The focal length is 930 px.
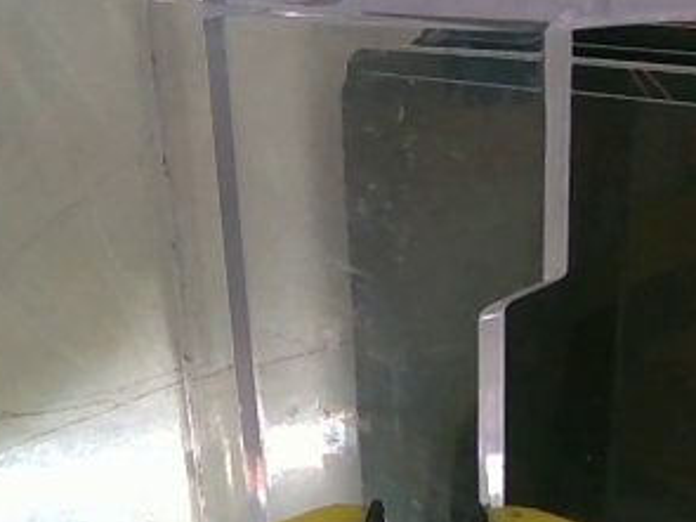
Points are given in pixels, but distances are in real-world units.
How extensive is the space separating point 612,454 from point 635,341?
1.4 cm

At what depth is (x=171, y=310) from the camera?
11.2cm

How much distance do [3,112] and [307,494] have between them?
0.065 meters

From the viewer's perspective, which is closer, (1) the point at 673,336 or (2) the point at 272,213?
(1) the point at 673,336

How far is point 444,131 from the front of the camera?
98 mm

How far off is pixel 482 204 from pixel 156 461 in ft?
0.174

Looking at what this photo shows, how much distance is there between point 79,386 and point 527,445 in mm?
51

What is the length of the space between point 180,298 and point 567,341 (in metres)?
0.045

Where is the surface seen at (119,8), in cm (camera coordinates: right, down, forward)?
(-2.4, -2.7, 9.8)

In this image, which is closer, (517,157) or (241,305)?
(517,157)

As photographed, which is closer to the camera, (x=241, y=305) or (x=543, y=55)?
(x=543, y=55)

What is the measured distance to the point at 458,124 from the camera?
96 millimetres

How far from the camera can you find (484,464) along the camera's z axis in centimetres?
10.1

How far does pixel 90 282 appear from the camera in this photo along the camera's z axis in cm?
10.6

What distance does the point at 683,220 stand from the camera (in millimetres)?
88

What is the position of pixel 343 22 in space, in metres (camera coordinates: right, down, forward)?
(0.000, -0.029, 0.110)

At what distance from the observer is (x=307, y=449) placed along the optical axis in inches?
4.99

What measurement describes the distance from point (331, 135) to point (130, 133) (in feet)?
0.079

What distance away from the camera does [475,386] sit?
100 millimetres

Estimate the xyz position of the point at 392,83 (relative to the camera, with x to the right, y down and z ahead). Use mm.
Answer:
(5, -20, 105)

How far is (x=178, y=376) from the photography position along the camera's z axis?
0.378 feet
